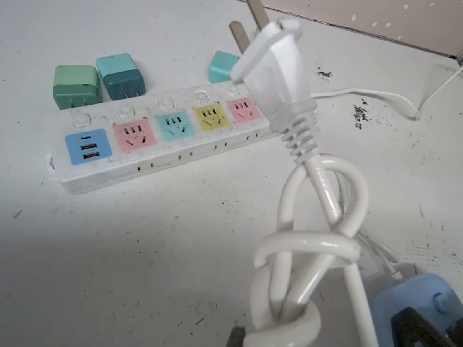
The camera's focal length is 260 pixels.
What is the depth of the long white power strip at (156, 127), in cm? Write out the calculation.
Physical span ~ 8.1 cm
Edge pixels: (147, 95), (168, 167)
Span in pixels = sqrt((168 - 147)**2 + (167 - 95)**2) = 75 px
Distance from the camera = focal length * physical span / span in pixels = 260 * 8.1 / 75 = 28.1 cm
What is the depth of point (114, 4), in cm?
39.3
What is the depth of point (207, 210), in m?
0.28
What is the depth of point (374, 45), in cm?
52.0
